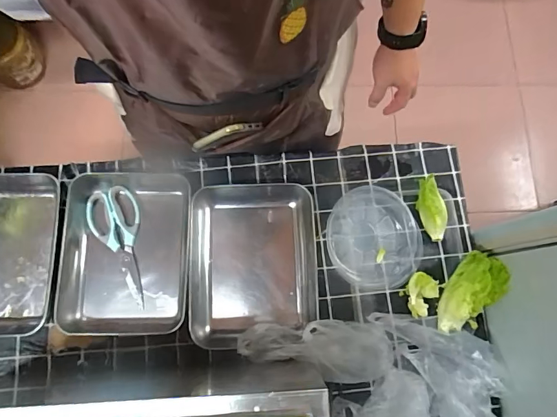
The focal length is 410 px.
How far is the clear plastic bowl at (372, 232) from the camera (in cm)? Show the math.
Opposite edges: (374, 185), (374, 291)
Physical size parallel to the image plane ≈ 17.2 cm
Apparent size = 291 − 185 = 106 px
Depth = focal length × physical size / apparent size = 410 × 17.2 / 106 = 66.5 cm
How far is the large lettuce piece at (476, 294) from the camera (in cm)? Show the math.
Opposite edges: (496, 257), (444, 332)
Physical size parallel to the image plane ≈ 14.2 cm
Apparent size = √((496 − 444)² + (332 − 257)²) = 91 px
Depth = focal length × physical size / apparent size = 410 × 14.2 / 91 = 64.0 cm
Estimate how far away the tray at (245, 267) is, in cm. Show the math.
Opposite edges: (233, 185), (233, 349)
Physical size parallel to the image plane ≈ 26.2 cm
Apparent size = 349 − 185 = 164 px
Depth = focal length × physical size / apparent size = 410 × 26.2 / 164 = 65.5 cm
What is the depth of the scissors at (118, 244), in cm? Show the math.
Opposite edges: (133, 194), (138, 307)
Physical size parallel to the image plane ≈ 18.7 cm
Apparent size = √((138 − 133)² + (307 − 194)²) = 113 px
Depth = focal length × physical size / apparent size = 410 × 18.7 / 113 = 67.8 cm
